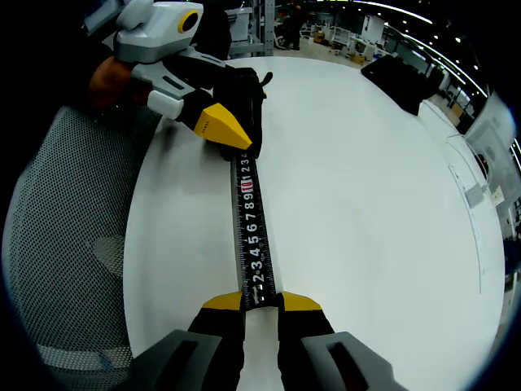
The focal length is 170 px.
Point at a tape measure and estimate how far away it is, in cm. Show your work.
Pixel: (250, 232)
Edges: (234, 233), (265, 228)
Span in pixels = sqrt((265 - 234)**2 + (233 - 228)**2) = 31 px
Actual span ~ 2.2 cm
Distance = focal length * actual span / span in pixels = 170 * 2.2 / 31 = 12.1 cm
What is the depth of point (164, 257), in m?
0.14
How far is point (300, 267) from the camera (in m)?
0.14
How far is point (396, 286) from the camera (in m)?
0.12
